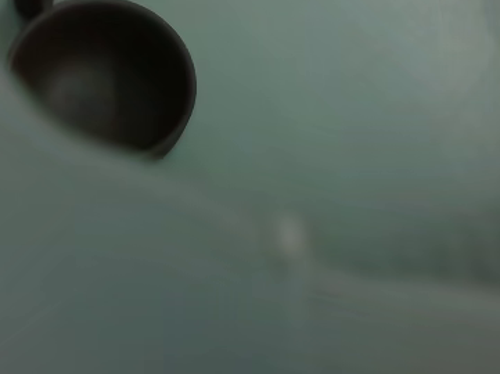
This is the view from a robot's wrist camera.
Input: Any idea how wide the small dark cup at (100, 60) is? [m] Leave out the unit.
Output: 0.050
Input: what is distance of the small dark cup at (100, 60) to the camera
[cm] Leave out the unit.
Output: 24.3
